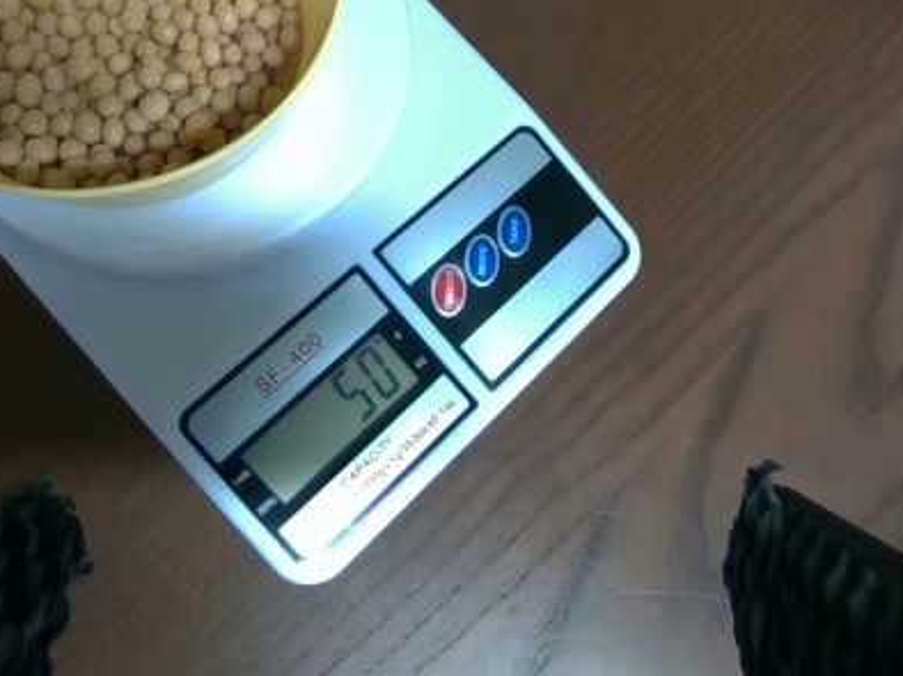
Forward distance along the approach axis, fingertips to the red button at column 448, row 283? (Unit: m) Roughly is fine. About 0.13 m
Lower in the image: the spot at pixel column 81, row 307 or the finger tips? The finger tips
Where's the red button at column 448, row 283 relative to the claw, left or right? Right
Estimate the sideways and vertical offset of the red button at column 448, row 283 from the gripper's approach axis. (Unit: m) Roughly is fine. 0.01 m to the right / 0.03 m down
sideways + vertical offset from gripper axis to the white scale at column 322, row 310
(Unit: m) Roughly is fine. 0.03 m to the left / 0.04 m down
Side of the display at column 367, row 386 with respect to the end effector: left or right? Left
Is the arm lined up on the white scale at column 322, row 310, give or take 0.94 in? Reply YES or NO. NO
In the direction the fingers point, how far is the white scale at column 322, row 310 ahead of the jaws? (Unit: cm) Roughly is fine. About 12 cm
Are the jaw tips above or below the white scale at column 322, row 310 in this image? Below
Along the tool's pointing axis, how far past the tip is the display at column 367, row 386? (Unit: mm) About 108 mm
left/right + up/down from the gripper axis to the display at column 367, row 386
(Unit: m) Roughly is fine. 0.01 m to the left / 0.05 m down
